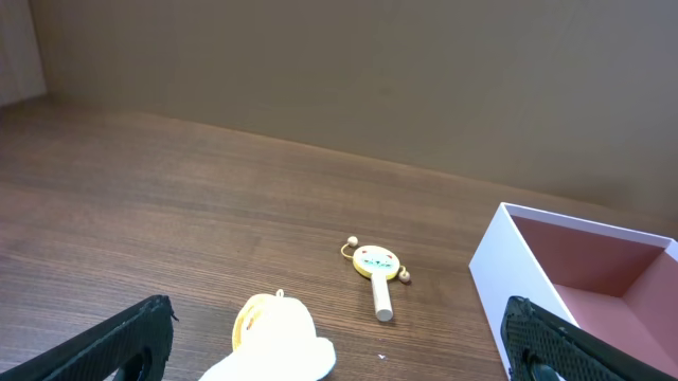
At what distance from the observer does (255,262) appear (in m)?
0.34

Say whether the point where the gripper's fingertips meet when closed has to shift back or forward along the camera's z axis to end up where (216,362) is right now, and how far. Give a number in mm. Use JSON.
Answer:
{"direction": "forward", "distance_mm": 152}

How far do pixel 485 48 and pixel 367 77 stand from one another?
18.6 cm

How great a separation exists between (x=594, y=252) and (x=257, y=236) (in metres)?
0.37

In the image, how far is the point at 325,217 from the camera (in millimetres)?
434

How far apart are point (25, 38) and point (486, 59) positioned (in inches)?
28.89

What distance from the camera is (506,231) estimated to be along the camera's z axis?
336 millimetres

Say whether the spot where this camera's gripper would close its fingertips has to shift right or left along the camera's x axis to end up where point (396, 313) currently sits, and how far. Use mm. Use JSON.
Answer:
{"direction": "right", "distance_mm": 53}

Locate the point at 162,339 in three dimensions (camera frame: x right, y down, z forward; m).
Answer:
(-0.047, 0.039, 0.090)

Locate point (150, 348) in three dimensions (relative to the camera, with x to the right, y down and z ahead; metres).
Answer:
(-0.047, 0.039, 0.084)

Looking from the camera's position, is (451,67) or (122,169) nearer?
(122,169)

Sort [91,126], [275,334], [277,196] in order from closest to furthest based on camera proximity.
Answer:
1. [275,334]
2. [277,196]
3. [91,126]

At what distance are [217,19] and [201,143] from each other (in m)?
0.19

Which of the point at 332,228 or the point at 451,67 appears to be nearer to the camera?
the point at 332,228

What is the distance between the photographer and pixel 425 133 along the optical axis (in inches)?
23.54

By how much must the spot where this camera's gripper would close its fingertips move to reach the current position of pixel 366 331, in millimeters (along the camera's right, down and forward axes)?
(22, 88, 201)

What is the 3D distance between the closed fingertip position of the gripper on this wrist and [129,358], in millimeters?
50

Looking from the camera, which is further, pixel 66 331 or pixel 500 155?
pixel 500 155

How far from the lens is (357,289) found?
1.111 ft

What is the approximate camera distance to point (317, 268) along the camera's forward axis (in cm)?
35.3

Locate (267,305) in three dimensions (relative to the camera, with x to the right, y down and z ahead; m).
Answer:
(-0.052, 0.080, 0.242)

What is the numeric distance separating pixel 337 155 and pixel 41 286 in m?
0.43

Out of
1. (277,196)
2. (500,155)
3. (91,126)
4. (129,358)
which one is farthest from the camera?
(500,155)

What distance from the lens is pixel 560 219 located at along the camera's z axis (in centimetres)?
36.0

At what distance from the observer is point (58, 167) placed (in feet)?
1.37

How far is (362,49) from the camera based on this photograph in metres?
0.54

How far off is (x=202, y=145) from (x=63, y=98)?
287mm
